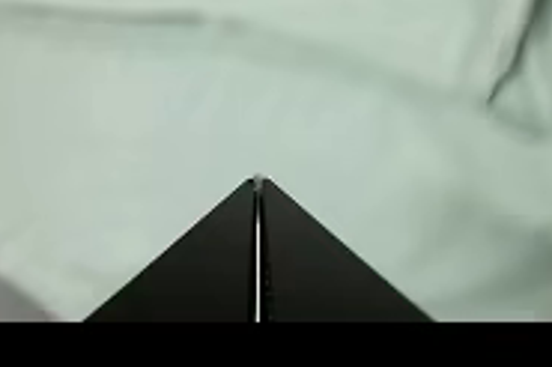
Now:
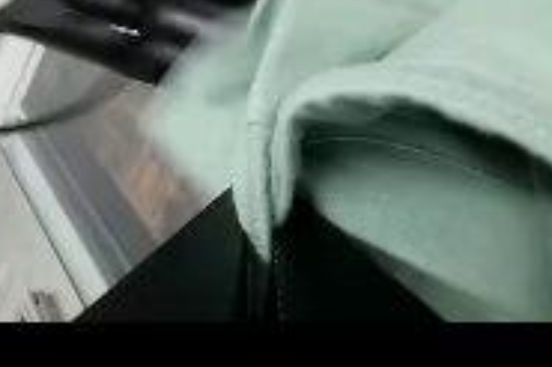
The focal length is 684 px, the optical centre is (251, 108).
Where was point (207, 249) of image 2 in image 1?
on the gripper
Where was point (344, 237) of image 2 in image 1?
on the gripper
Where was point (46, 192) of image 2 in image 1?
out of view
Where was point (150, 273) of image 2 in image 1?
on the gripper
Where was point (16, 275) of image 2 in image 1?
out of view
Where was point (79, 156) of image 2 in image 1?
out of view
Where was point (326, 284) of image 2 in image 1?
on the gripper
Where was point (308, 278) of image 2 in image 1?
on the gripper
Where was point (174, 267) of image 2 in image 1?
on the gripper
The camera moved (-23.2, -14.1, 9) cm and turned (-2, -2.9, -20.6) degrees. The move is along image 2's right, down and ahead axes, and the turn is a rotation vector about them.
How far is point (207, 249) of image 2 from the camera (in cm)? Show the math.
Match in image 1: it moves with the camera, so can't triangulate
Depth by eye ≈ 12.8 cm
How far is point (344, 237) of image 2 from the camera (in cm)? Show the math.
Match in image 1: it moves with the camera, so can't triangulate
Depth by eye ≈ 13.5 cm
